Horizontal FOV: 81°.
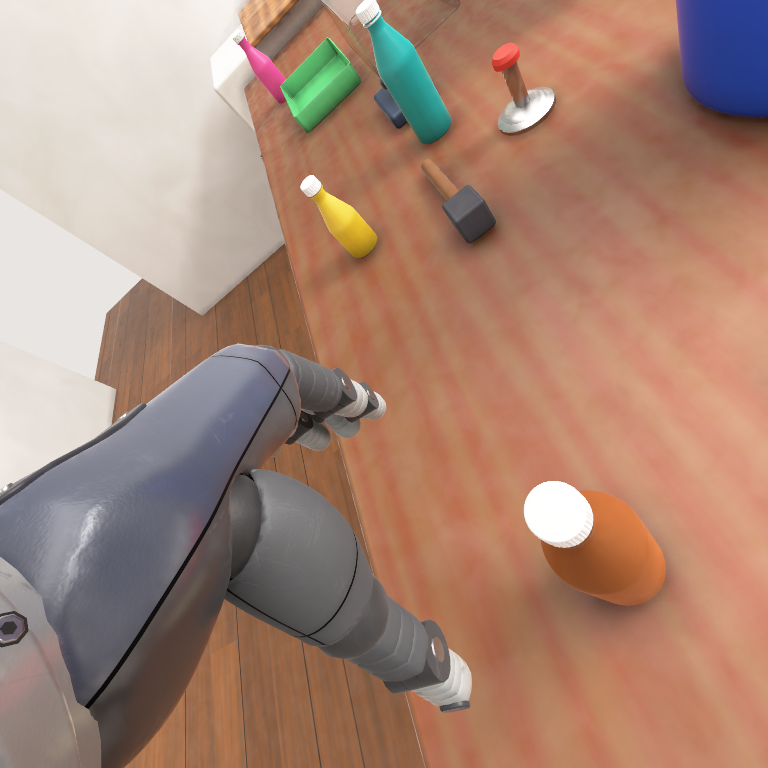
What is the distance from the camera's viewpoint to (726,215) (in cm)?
45.1

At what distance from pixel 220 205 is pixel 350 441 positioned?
2188 millimetres

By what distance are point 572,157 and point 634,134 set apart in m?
0.073

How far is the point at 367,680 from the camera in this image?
1253mm

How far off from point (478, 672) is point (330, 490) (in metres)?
1.259

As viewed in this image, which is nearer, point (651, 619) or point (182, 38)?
point (651, 619)

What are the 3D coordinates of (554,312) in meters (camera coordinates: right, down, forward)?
(0.195, -0.082, 0.514)

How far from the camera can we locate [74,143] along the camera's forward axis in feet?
6.539

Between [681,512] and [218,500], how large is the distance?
1.323 feet

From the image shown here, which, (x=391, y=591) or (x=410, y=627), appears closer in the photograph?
(x=410, y=627)

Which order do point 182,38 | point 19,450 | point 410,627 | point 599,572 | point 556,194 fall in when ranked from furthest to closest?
point 19,450 → point 182,38 → point 556,194 → point 599,572 → point 410,627

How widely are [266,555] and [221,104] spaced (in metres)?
2.452

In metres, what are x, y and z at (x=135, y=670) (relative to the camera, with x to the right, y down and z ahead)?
(-0.035, 0.040, 0.063)

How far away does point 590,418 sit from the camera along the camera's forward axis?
17.37 inches

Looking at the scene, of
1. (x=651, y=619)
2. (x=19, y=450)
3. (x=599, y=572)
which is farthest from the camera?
(x=19, y=450)

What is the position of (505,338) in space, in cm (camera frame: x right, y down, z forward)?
(14.5, -5.4, 53.7)

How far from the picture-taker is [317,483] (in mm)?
1673

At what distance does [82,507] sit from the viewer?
6.9 cm

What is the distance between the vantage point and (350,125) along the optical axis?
3.326 ft

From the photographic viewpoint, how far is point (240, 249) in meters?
2.573

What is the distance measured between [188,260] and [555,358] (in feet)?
8.225

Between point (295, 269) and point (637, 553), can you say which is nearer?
point (637, 553)

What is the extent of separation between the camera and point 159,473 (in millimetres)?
80
